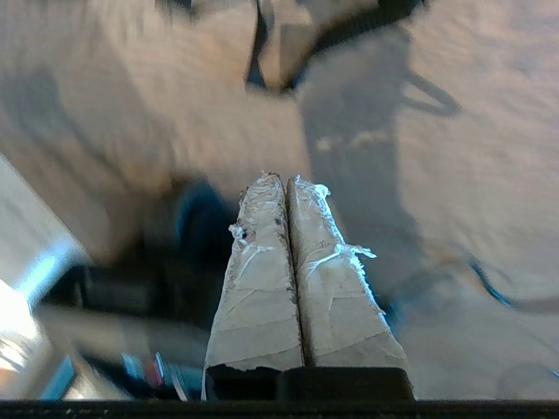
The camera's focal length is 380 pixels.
[INFO] the surface at [105, 203] observed depth: 0.693 metres.
[INFO] the surface at [82, 199] depth from viewpoint: 0.702 metres.
[INFO] camera-to-surface at [522, 22] distance: 0.338 metres.
[INFO] the surface at [456, 325] z-depth: 0.684 metres.
[INFO] the surface at [490, 191] distance from lens: 0.469 metres.
[INFO] more remote of the surface at [308, 135] and the surface at [121, 326]: The surface at [308, 135].
